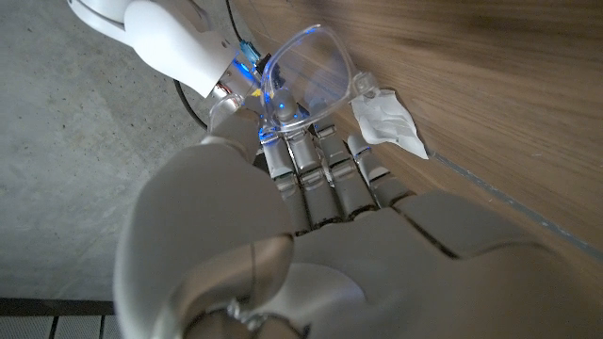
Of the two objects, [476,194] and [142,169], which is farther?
[142,169]

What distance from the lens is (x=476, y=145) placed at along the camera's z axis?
276 millimetres

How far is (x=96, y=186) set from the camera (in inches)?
34.69

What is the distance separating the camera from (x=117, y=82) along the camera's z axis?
0.730m

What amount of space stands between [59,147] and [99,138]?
114 mm

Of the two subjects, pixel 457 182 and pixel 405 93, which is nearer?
pixel 405 93

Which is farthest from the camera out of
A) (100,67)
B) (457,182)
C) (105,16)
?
(100,67)

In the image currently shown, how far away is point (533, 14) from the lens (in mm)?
150

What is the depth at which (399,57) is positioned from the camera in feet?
0.931

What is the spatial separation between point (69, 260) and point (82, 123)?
0.665m

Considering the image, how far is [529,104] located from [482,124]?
0.056 m

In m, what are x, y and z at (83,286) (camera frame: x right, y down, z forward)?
(-1.122, 0.540, 1.103)

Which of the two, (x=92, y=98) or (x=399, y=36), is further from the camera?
(x=92, y=98)

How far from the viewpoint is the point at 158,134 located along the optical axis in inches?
34.98

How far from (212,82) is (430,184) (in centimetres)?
46.0

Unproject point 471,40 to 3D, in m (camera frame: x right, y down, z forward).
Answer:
(0.162, -0.115, 0.195)

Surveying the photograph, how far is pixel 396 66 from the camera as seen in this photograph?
0.298m

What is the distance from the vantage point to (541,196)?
0.813 ft

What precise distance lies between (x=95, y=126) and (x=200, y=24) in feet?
2.678

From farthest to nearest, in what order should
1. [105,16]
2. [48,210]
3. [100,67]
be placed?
[48,210], [100,67], [105,16]

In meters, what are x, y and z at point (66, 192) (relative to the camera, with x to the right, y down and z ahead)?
(-0.919, 0.064, 0.836)

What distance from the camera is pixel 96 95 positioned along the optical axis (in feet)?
2.370

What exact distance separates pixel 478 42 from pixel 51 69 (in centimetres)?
103.0
